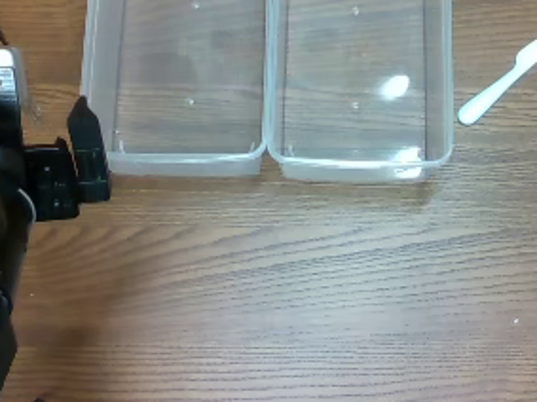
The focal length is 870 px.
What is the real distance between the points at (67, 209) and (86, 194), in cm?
2.3
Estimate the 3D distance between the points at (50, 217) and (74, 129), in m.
0.065
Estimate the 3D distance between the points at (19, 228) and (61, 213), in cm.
6.4
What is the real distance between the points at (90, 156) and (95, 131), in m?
0.019
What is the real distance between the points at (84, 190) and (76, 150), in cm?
3.6
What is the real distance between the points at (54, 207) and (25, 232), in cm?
5.4
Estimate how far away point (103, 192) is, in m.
0.632
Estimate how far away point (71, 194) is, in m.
0.604
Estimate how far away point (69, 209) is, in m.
0.611
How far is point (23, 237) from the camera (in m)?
0.550
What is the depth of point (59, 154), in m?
0.583
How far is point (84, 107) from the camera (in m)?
0.634
